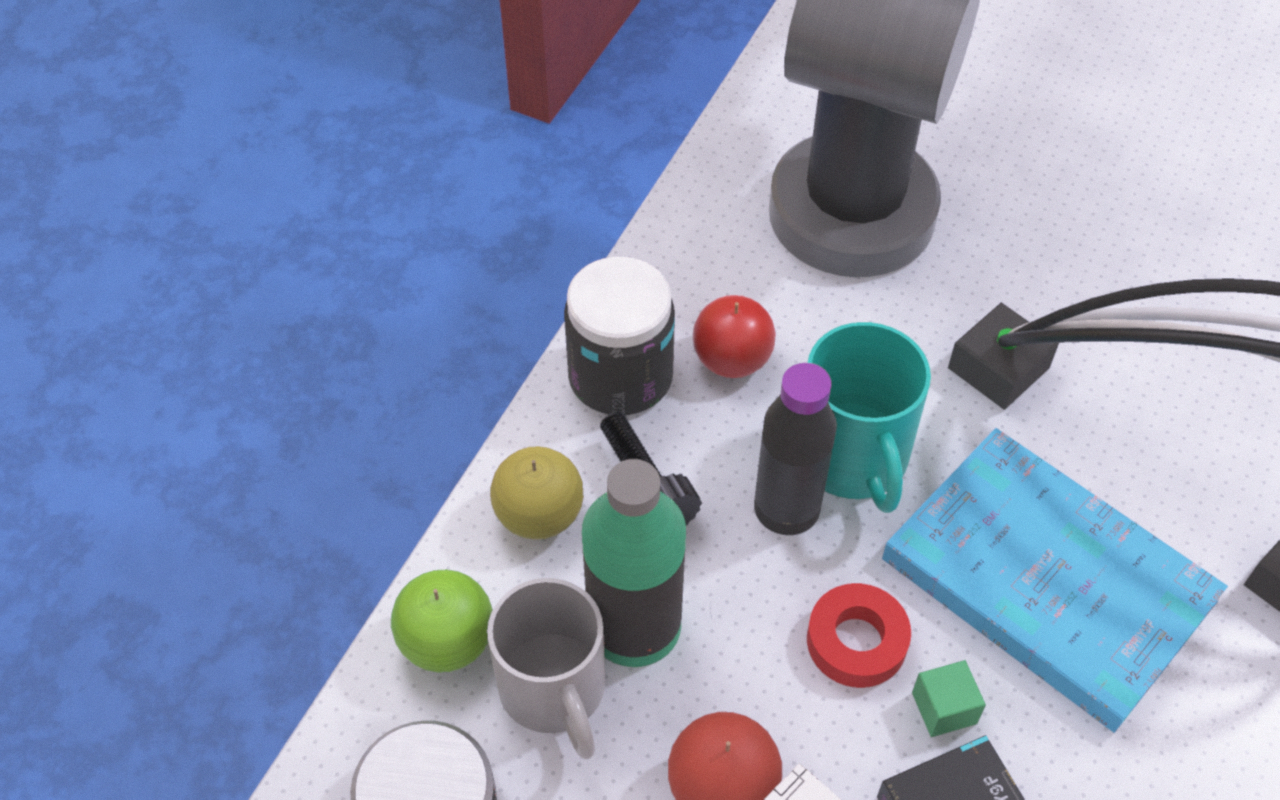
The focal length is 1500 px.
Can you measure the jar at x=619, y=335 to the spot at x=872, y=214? 25.0 centimeters
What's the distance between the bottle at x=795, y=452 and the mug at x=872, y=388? 14.5 centimeters
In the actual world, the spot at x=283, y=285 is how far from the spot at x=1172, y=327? 134.5 centimeters
